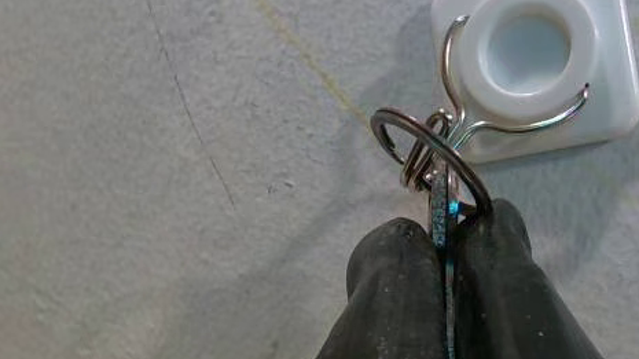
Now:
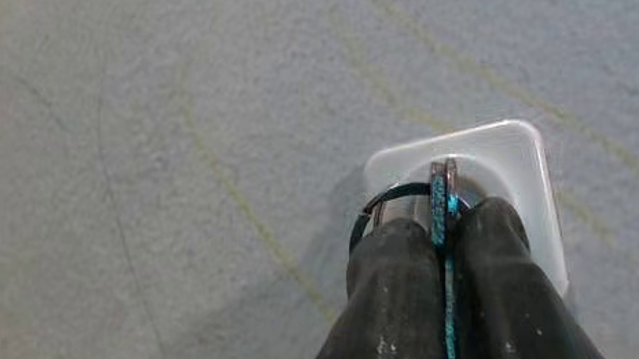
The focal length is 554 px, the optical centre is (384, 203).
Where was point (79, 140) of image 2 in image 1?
[125, 1]
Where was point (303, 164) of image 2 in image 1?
[365, 7]
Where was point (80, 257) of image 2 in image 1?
[139, 119]
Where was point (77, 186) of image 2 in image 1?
[129, 48]
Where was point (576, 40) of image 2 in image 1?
out of view
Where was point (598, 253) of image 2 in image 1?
out of view
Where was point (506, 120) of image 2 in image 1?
out of view
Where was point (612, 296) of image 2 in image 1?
out of view
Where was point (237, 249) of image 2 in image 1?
[300, 99]
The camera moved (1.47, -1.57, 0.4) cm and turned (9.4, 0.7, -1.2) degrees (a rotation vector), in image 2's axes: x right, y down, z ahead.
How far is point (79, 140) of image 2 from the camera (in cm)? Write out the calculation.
In image 1: (125, 1)
Lens distortion: small
Corrected for the turn = (125, 1) rotated by (-9.4, -0.7, 1.2) degrees = (132, 93)
Disparity in x = 132 - 79 = 53 px
Pixels from centre = 132 - 384 = -252 px
Depth = (focal length * move right - pixels from centre * move ahead) / disparity = (554 * 1.47 - (-252) * 0.4) / 53 = (814.38 - (-100.8)) / 53 = 915.18 / 53 = 17.3 cm
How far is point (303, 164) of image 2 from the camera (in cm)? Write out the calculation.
In image 1: (365, 7)
Lens distortion: small
Corrected for the turn = (365, 7) rotated by (-9.4, -0.7, 1.2) degrees = (362, 104)
Disparity in y = 104 - 164 = -60 px
Pixels from centre = 104 - 203 = -99 px
Depth = (focal length * move down - pixels from centre * move ahead) / disparity = (554 * (-1.57) - (-99) * 0.4) / (-60) = (-869.78 - (-39.6)) / (-60) = -830.18 / (-60) = 13.8 cm
